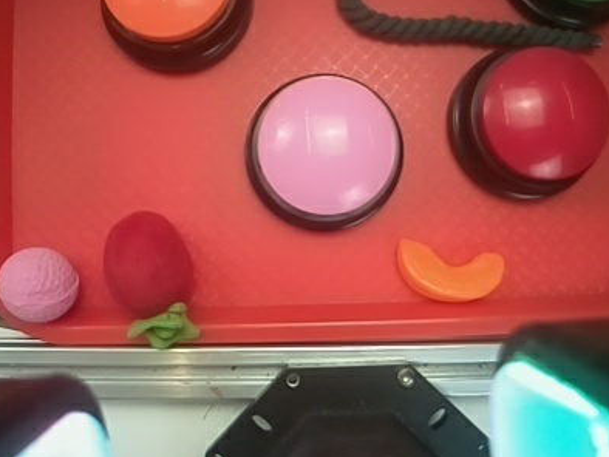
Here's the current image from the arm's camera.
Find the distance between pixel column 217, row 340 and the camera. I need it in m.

0.277

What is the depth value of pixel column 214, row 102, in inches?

11.5

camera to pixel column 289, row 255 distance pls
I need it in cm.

29.0

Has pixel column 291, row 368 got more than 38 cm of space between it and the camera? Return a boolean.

false

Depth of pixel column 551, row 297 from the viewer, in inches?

11.5

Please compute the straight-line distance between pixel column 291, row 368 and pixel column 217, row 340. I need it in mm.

43

